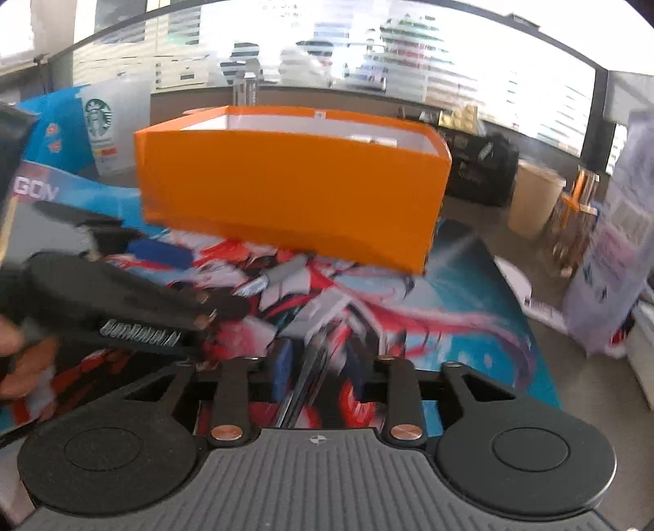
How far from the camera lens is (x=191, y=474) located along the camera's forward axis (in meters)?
0.042

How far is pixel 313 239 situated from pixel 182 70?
67.5 centimetres

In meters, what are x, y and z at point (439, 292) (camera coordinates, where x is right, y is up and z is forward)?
(0.100, -0.017, 0.234)

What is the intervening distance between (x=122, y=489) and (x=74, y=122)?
2.286 feet

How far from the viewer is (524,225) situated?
34.3 centimetres

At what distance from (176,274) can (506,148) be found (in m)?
0.469

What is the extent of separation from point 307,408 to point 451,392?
0.095 m

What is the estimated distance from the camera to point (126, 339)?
10.2 centimetres

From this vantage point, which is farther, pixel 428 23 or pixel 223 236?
pixel 428 23

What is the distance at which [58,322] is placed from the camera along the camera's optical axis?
86mm

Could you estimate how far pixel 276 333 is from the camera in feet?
0.628

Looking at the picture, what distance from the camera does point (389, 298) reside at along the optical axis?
0.740 ft

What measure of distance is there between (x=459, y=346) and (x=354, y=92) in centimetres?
47.8

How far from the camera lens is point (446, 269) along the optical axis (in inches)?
10.32

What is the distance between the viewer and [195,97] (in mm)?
533

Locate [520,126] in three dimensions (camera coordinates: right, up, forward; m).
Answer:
(0.381, 0.272, 0.427)

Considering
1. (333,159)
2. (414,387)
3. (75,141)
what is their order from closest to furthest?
1. (414,387)
2. (333,159)
3. (75,141)

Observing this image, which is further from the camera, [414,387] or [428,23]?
[428,23]

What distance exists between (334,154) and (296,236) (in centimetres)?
7.7

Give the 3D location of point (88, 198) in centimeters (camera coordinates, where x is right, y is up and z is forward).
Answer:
(-33.8, 10.8, 35.0)

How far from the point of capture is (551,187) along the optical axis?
294 millimetres

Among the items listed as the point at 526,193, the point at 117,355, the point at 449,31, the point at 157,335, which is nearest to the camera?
the point at 157,335
